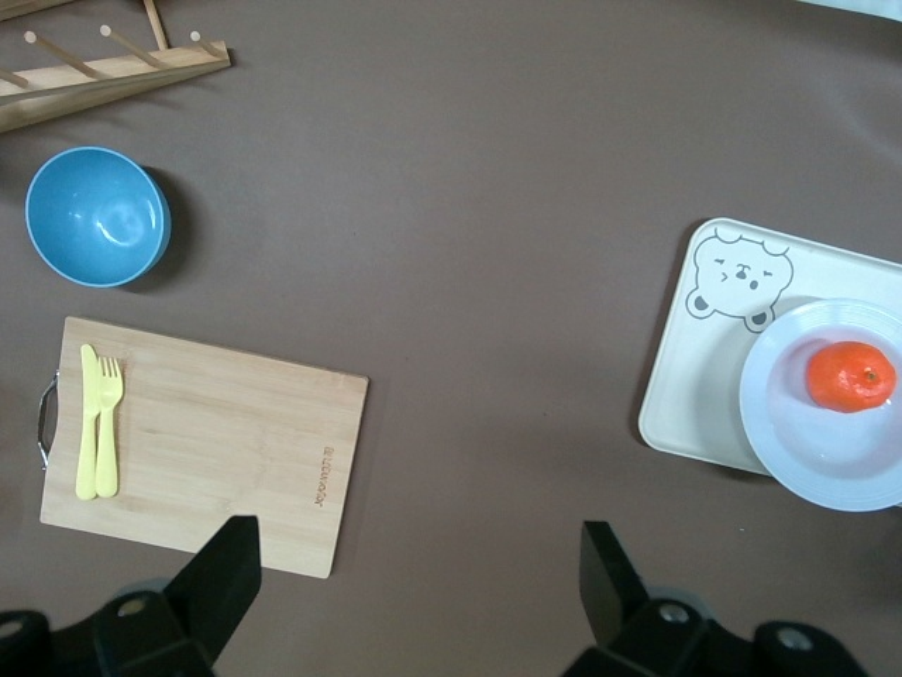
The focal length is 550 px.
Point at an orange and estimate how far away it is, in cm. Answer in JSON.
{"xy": [850, 377], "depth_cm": 56.0}
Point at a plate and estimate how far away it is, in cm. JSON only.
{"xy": [837, 459], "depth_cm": 63.3}
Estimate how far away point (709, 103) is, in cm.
58.3
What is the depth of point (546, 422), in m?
0.62
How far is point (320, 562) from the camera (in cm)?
62.3
